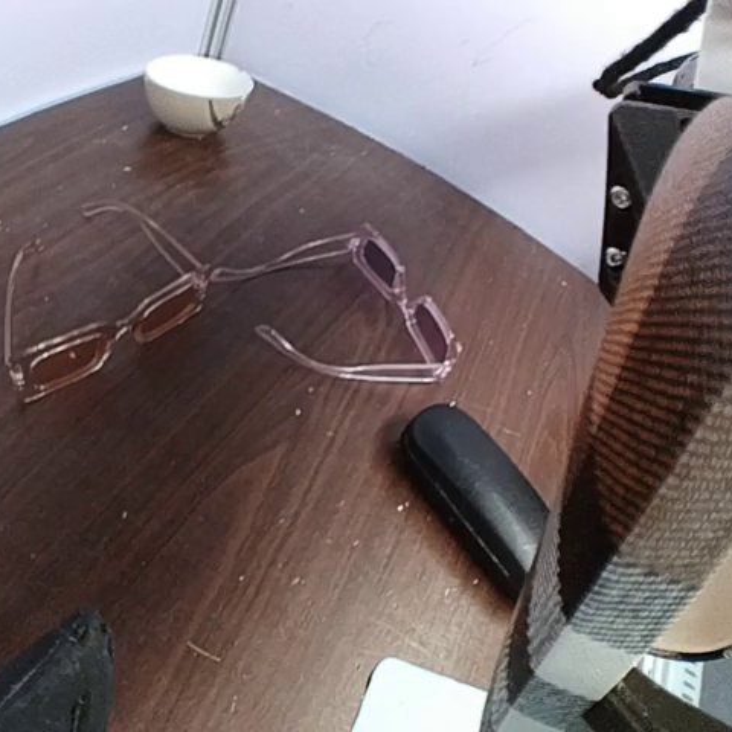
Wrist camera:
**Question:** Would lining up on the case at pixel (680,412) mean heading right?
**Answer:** yes

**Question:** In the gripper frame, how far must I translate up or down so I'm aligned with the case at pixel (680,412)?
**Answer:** It's 2.6 inches up.

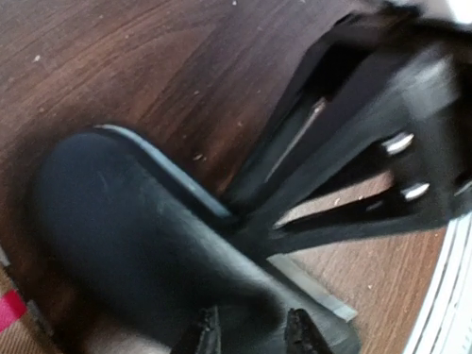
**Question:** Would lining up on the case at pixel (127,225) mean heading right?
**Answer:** no

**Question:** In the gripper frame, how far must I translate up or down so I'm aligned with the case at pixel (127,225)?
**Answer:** It's 1.0 inches up.

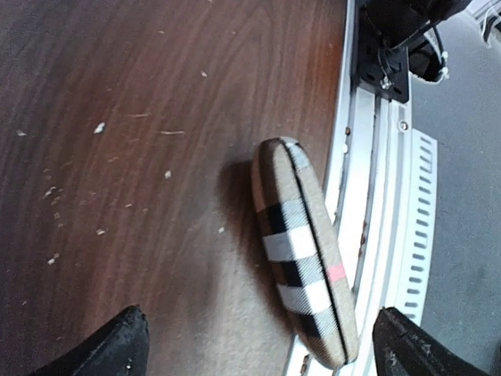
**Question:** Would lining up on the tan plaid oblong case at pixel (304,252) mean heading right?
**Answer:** yes

